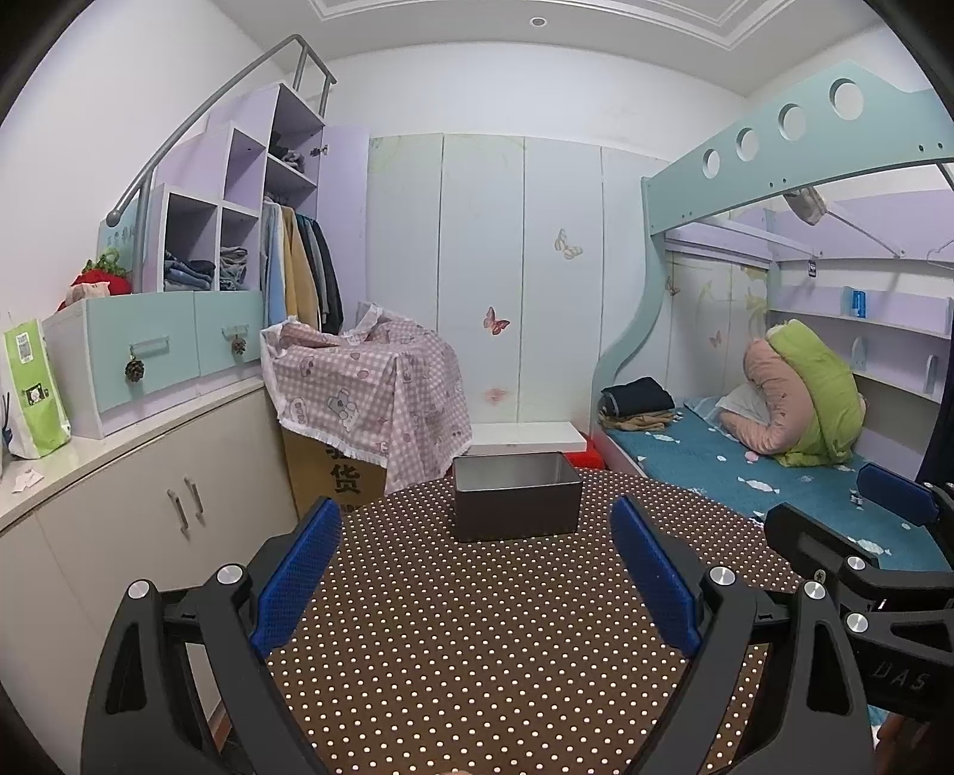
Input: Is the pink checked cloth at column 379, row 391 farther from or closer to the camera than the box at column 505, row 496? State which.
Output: Farther.
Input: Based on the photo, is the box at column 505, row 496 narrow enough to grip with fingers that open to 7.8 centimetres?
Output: No.
